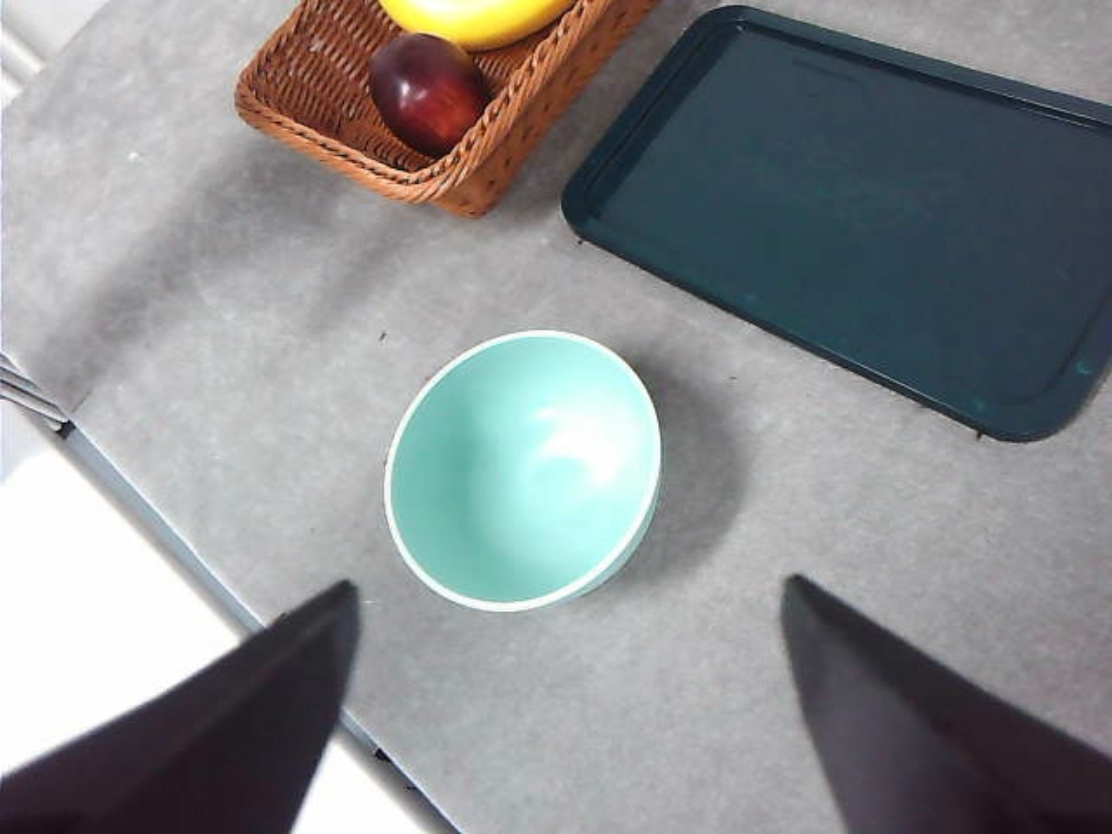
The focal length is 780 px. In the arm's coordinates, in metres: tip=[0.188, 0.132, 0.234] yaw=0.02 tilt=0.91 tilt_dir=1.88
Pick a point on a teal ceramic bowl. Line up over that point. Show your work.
Teal ceramic bowl: pixel (523, 464)
Where the gripper would land: (758, 741)
Offset right in the image ~ -0.098 m
Offset up in the image ~ 0.124 m
Image right, in the arm's axes = (cos(yaw), sin(yaw)) = (cos(0.02), sin(0.02)) = (1.000, 0.020)
Image up, in the arm's axes = (-sin(yaw), cos(yaw)) = (-0.020, 1.000)
Move = offset right * image right + offset up * image up = -0.098 * (1.000, 0.020) + 0.124 * (-0.020, 1.000) = (-0.100, 0.122) m
New position = tip + move = (0.188, 0.132) + (-0.100, 0.122) = (0.088, 0.254) m
Distance to move = sqrt((-0.100)**2 + 0.122**2) = 0.158 m
Already lined up (within 0.02 m)? 0.158 >= 0.02, so no
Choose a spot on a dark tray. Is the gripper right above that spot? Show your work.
Dark tray: pixel (897, 209)
Where the gripper would land: (758, 741)
Offset right in the image ~ 0.089 m
Offset up in the image ~ 0.228 m
Image right, in the arm's axes = (cos(yaw), sin(yaw)) = (cos(0.02), sin(0.02)) = (1.000, 0.020)
Image up, in the arm's axes = (-sin(yaw), cos(yaw)) = (-0.020, 1.000)
Move = offset right * image right + offset up * image up = 0.089 * (1.000, 0.020) + 0.228 * (-0.020, 1.000) = (0.084, 0.230) m
New position = tip + move = (0.188, 0.132) + (0.084, 0.230) = (0.272, 0.362) m
Distance to move = sqrt(0.084**2 + 0.230**2) = 0.245 m
Lined up (within 0.02 m)? 0.245 >= 0.02, so no
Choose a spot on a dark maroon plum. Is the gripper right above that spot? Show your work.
Dark maroon plum: pixel (430, 94)
Where the gripper would land: (758, 741)
Offset right in the image ~ -0.135 m
Offset up in the image ~ 0.325 m
Image right, in the arm's axes = (cos(yaw), sin(yaw)) = (cos(0.02), sin(0.02)) = (1.000, 0.020)
Image up, in the arm's axes = (-sin(yaw), cos(yaw)) = (-0.020, 1.000)
Move = offset right * image right + offset up * image up = -0.135 * (1.000, 0.020) + 0.325 * (-0.020, 1.000) = (-0.142, 0.322) m
New position = tip + move = (0.188, 0.132) + (-0.142, 0.322) = (0.046, 0.454) m
Distance to move = sqrt((-0.142)**2 + 0.322**2) = 0.352 m
Lined up (within 0.02 m)? 0.352 >= 0.02, so no
